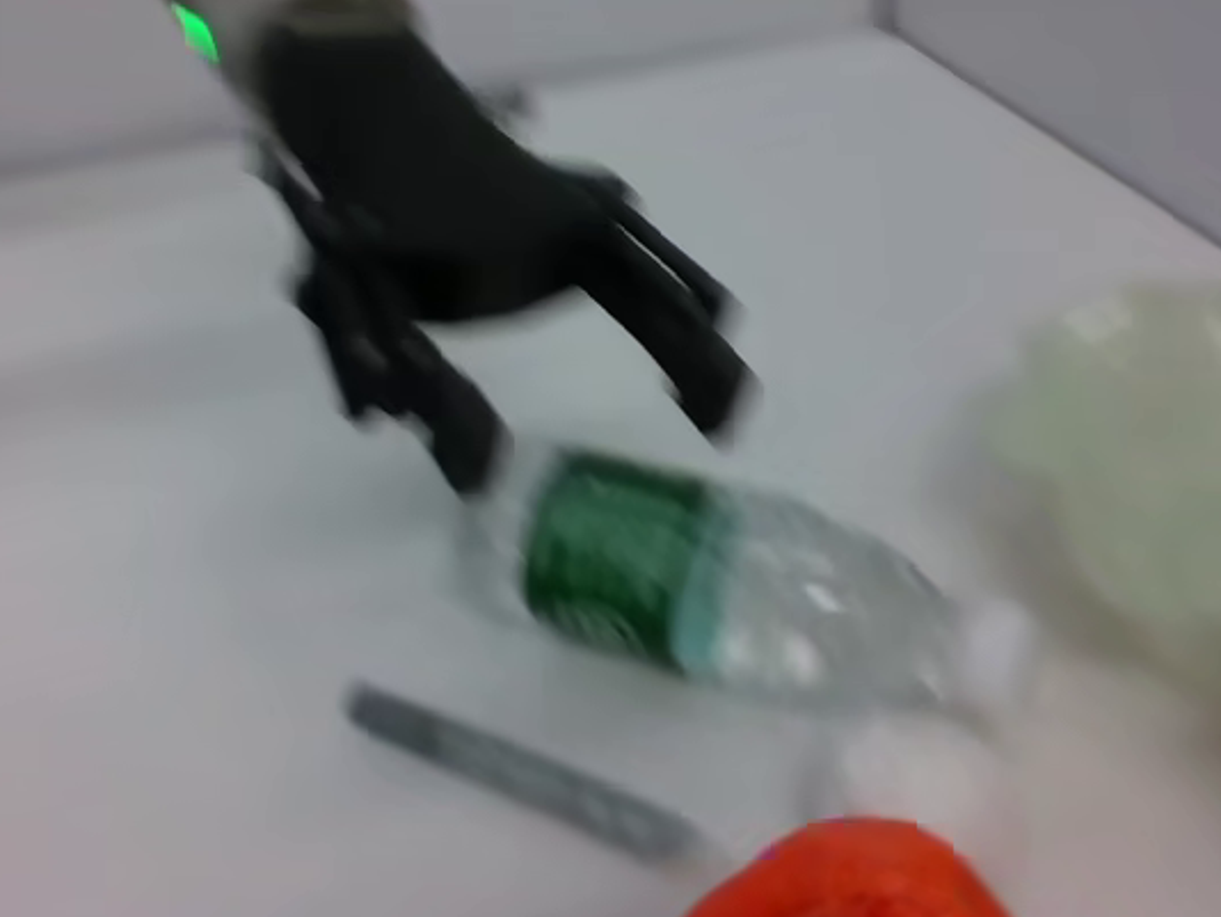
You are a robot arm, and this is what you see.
Tell me if the green label would slide into a 100 millimetres opening without touching the sides. Reply YES or NO. -> YES
What is the real-world size of the bottle @ (680,572) at its longest? Roughly is fine. Spell it out. -> one hundred seventy-six millimetres
the bottle @ (680,572), width
Roughly is fine. Spell it out. -> sixty millimetres
